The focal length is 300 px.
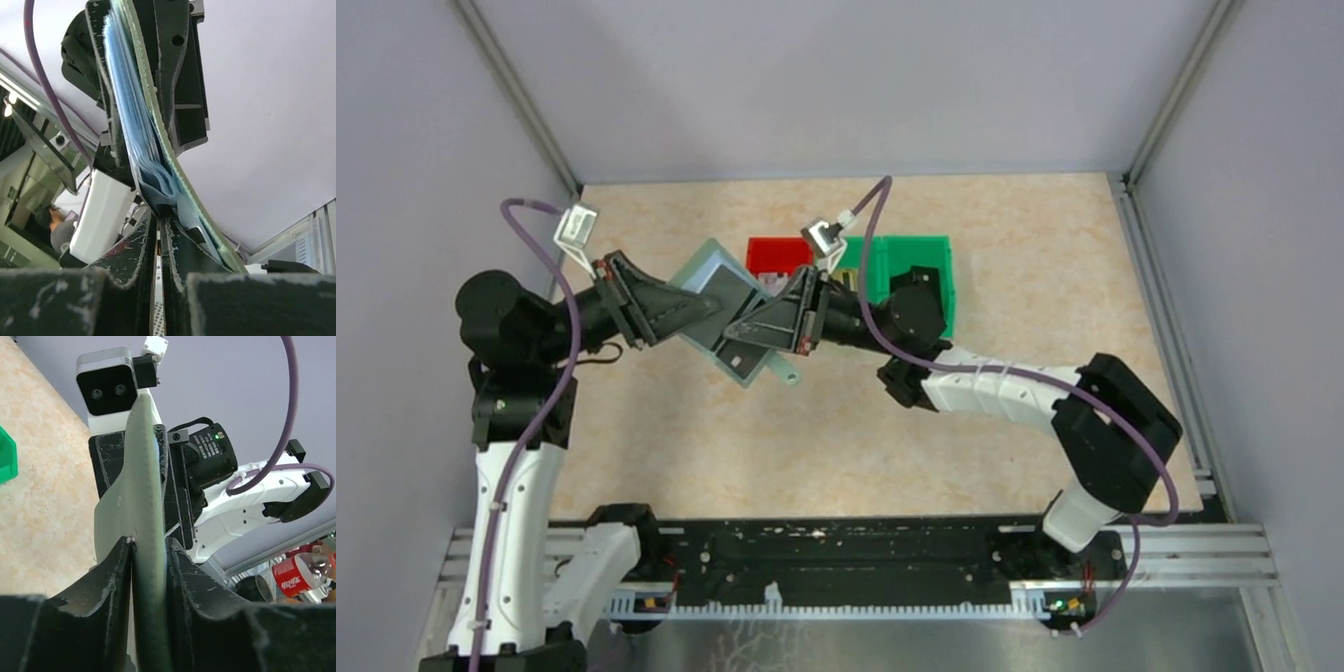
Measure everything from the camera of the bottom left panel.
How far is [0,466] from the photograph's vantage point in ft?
1.797

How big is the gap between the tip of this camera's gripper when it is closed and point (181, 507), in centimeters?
9.3

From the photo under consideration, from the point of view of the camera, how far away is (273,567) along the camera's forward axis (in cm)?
94.2

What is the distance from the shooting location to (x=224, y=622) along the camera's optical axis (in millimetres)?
45

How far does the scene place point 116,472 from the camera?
0.724 ft

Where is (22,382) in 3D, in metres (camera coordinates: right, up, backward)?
(-0.378, 0.315, -0.755)

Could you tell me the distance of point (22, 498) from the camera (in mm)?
574

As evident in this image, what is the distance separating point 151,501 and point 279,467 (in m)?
0.362

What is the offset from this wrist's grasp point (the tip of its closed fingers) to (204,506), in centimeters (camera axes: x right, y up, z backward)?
(5.4, 1.6, -23.1)

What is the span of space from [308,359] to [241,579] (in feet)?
2.188

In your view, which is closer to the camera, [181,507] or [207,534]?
[181,507]

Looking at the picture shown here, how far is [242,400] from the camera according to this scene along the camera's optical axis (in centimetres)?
80.4

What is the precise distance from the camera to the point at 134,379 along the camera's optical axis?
0.732 ft

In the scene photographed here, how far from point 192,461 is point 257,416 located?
0.581 meters

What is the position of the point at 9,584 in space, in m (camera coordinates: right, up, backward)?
(-0.257, -0.130, -0.474)

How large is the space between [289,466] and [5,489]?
1.628ft

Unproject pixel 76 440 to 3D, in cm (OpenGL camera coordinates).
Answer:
(-24.9, 17.3, -80.1)

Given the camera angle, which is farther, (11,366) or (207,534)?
(11,366)

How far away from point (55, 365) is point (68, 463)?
14.69 inches

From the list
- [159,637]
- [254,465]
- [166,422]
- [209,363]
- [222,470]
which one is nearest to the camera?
[159,637]

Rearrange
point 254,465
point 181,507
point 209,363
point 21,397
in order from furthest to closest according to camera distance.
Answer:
point 209,363 → point 21,397 → point 254,465 → point 181,507

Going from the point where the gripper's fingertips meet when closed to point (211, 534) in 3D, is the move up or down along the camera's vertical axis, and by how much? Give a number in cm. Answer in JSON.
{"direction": "down", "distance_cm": 4.0}

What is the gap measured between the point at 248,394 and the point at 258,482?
0.483m

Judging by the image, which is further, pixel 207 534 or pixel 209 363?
pixel 209 363

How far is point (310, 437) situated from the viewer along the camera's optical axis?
0.803 meters

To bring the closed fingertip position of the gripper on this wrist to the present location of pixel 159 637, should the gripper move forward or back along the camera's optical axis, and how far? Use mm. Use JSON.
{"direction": "back", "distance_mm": 48}

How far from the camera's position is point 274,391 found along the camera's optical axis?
2.548ft
